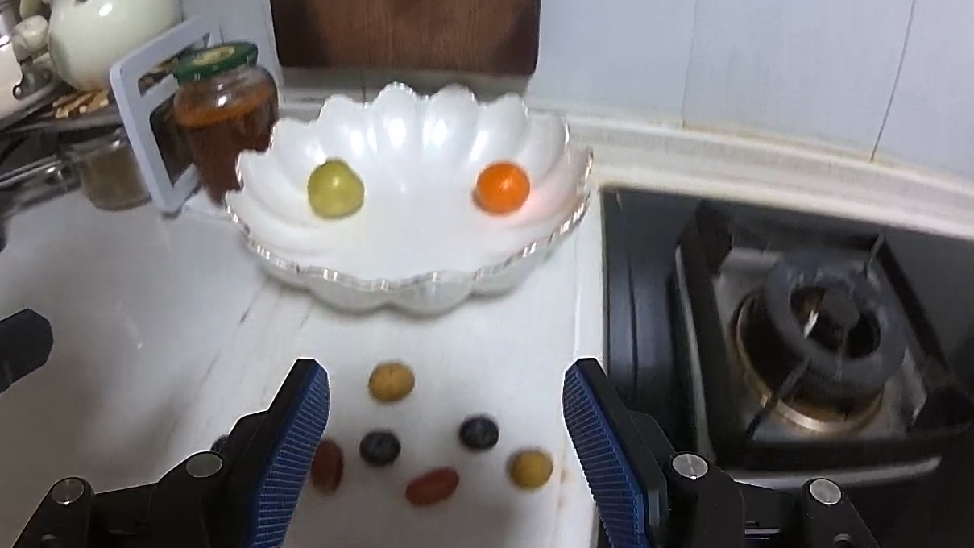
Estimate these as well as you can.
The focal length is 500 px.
Operator: Taking the green fruit at column 333, row 186 as the fixed target, in which direction, right or left, must the orange fruit at column 503, row 186 travel within the frame?
Robot: Left
Operator: What should the robot do to move the green fruit at column 333, row 186 to where the white scalloped bowl at column 418, row 248 is? Give the distances along the camera's left/right, up/down and forward/back.
Robot: Right 7.1 cm, down 5.0 cm and back 0.9 cm
Operator: I'm curious, is the green fruit at column 333, row 186 narrower than 2 cm? Reply YES or NO.
Robot: NO
Operator: Is the width of the orange fruit at column 503, row 186 over 3 cm? Reply YES or NO.
Robot: YES
